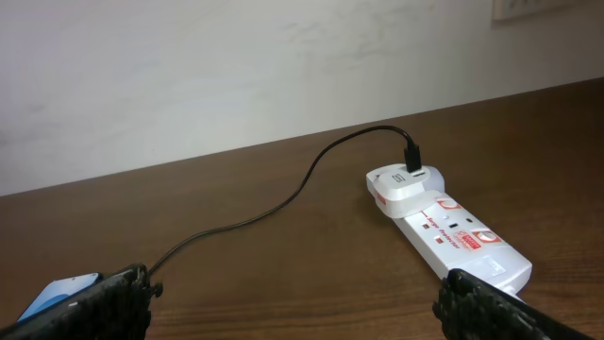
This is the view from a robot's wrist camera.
1. how far do my fingers have to go to hit the phone, each way
A: right: 289 millimeters; up: 213 millimeters; forward: 200 millimeters
B: left: 289 millimeters; up: 213 millimeters; forward: 200 millimeters
C: right: 289 millimeters; down: 213 millimeters; forward: 200 millimeters
D: left: 289 millimeters; down: 213 millimeters; forward: 200 millimeters
D
